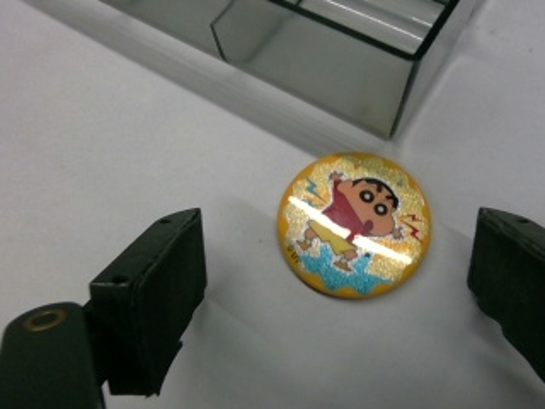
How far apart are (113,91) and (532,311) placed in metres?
0.143

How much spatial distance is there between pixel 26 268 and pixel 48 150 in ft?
0.133

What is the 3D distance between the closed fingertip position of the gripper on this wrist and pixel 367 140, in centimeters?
3.1

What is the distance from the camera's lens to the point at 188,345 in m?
0.104

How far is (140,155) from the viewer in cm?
12.7

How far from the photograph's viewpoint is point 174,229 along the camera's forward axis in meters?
0.079

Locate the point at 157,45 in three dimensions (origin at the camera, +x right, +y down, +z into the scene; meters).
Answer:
(-0.043, -0.061, 0.145)

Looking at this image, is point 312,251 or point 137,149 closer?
point 312,251

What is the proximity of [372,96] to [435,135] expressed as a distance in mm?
37

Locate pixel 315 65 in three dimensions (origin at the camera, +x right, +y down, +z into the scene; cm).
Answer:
(1.1, -3.6, 9.5)

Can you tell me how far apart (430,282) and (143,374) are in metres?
0.076

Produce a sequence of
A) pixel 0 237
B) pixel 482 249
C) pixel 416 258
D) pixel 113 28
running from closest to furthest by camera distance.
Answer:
pixel 482 249
pixel 416 258
pixel 0 237
pixel 113 28

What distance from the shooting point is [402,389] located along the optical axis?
9.2 centimetres

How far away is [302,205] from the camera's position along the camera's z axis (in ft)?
0.360

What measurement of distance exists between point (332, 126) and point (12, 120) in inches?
4.48

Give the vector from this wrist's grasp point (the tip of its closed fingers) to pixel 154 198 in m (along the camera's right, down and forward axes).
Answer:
(-0.056, -0.008, 0.010)

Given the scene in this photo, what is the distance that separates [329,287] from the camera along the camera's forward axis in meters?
0.101

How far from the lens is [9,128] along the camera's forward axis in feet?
0.454

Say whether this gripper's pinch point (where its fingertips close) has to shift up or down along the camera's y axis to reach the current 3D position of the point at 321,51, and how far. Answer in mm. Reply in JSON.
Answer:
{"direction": "up", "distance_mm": 43}

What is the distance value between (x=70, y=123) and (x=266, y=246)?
0.275 ft

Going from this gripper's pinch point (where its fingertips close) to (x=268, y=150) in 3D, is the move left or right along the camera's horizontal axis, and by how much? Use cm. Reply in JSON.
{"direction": "left", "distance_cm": 2.0}

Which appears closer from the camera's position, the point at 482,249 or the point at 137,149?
the point at 482,249

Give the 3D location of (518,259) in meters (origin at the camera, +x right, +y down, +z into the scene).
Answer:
(0.048, 0.011, 0.067)

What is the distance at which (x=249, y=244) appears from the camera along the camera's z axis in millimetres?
111

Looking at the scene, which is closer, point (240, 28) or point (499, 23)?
point (240, 28)

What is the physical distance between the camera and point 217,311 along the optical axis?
0.348ft

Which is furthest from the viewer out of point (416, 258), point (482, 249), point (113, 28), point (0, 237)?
point (113, 28)
